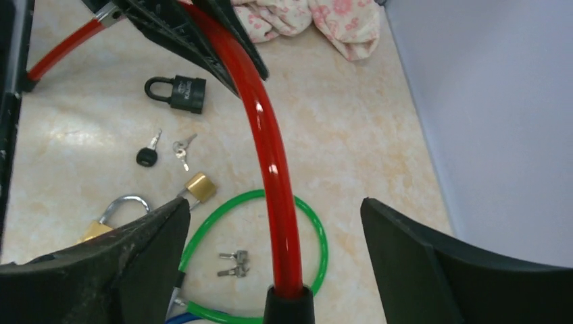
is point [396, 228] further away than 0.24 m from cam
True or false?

false

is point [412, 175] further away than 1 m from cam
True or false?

false

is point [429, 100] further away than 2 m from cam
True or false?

false

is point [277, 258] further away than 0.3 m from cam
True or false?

false

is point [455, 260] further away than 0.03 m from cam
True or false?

true

